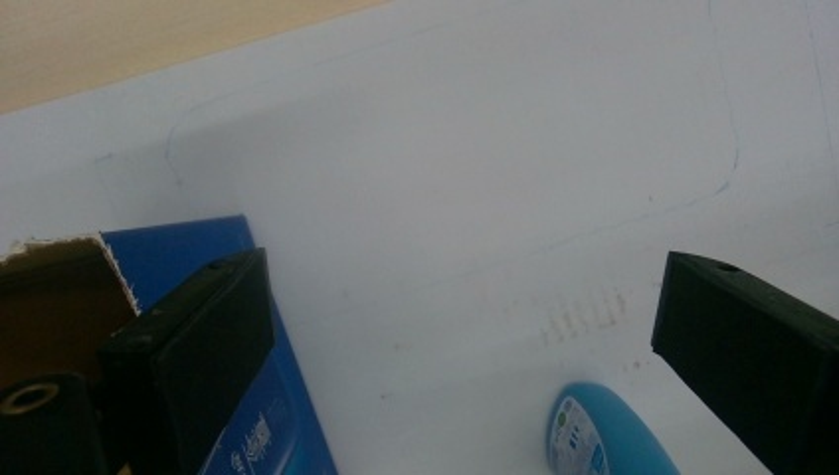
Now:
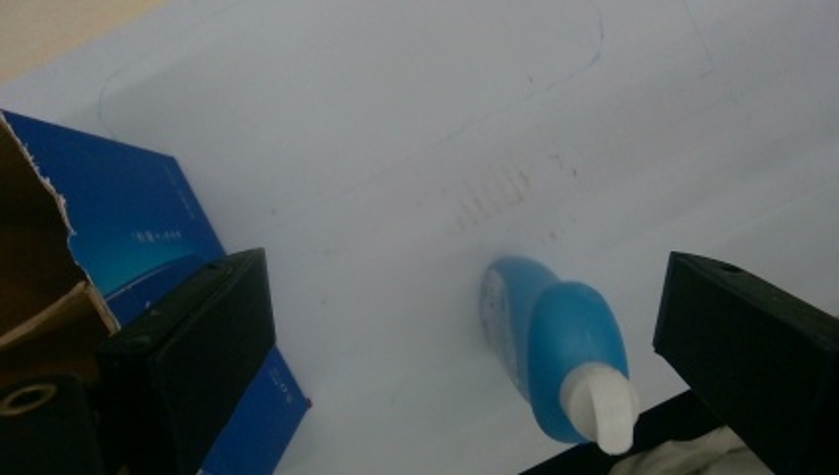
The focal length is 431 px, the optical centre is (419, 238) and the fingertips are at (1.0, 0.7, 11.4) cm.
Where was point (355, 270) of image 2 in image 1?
[422, 370]
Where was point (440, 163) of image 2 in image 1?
[535, 272]
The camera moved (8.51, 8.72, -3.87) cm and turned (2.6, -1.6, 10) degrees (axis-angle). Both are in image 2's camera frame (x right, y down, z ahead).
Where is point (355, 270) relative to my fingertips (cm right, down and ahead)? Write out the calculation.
In image 1: (422, 370)
Lens distortion: small
Corrected for the turn = (422, 370) rotated by (-2.6, 1.6, -10) degrees = (459, 388)
Shift in y = 388 − 270 = 118 px
Pixels from centre = 388 − 238 = 150 px
Depth = (focal length × move down − pixels from centre × move ahead) / shift = (431 × 8.72 − 150 × (-3.87)) / 118 = (3758.32 − (-580.5)) / 118 = 4338.82 / 118 = 36.8 cm
Right of the camera = (x − centre x) × depth / focal length = (355 − 419) × 36.8 / 431 = -5.5 cm
Down from the camera = (y − centre y) × depth / focal length = (270 − 238) × 36.8 / 431 = 2.7 cm
From the fingertips = (right, down, depth) − fingertips = (-5.5, 2.7, 36.8) − (1.0, 0.7, 11.4) = (-6.5, 2.0, 25.4) cm
Between the fingers? no
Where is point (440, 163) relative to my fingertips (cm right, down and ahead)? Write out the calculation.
In image 1: (535, 272)
Lens distortion: small
Corrected for the turn = (535, 272) rotated by (-2.6, 1.6, -10) degrees = (554, 270)
Shift in x = 554 − 440 = 114 px
Pixels from centre = 554 − 419 = 135 px
Depth = (focal length × move right − pixels from centre × move ahead) / shift = (431 × 8.51 − 135 × (-3.87)) / 114 = (3667.81 − (-522.45)) / 114 = 4190.26 / 114 = 36.8 cm
Right of the camera = (x − centre x) × depth / focal length = (440 − 419) × 36.8 / 431 = 1.8 cm
Down from the camera = (y − centre y) × depth / focal length = (163 − 238) × 36.8 / 431 = -6.4 cm
From the fingertips = (right, down, depth) − fingertips = (1.8, -6.4, 36.8) − (1.0, 0.7, 11.4) = (0.8, -7.1, 25.4) cm
Between the fingers? no
